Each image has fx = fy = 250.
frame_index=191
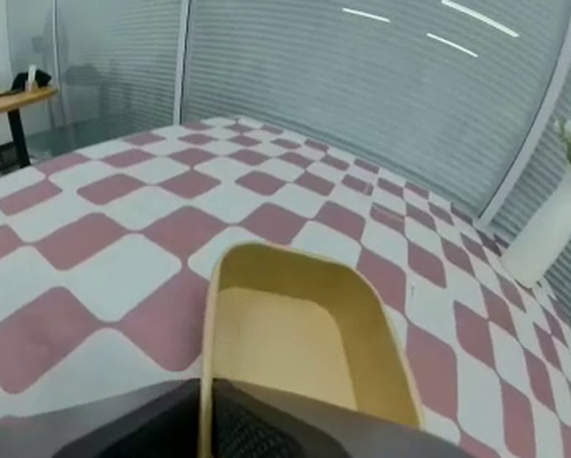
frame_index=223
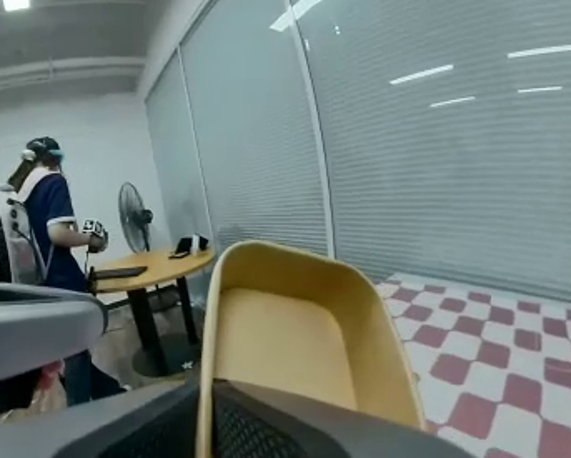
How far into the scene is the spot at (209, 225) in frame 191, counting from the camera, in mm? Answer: About 269 millimetres
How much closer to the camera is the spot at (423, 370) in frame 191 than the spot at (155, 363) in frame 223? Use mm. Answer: 1236 millimetres
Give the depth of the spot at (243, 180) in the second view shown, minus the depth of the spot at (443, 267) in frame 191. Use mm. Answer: 1093 millimetres
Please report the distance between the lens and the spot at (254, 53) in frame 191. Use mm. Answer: About 715 millimetres
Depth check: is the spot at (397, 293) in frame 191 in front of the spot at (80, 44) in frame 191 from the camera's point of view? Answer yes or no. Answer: Yes
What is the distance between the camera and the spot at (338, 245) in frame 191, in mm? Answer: About 317 millimetres
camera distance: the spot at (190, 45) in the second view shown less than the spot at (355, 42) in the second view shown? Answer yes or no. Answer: No
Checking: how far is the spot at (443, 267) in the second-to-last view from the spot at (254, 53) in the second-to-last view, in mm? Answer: About 755 millimetres
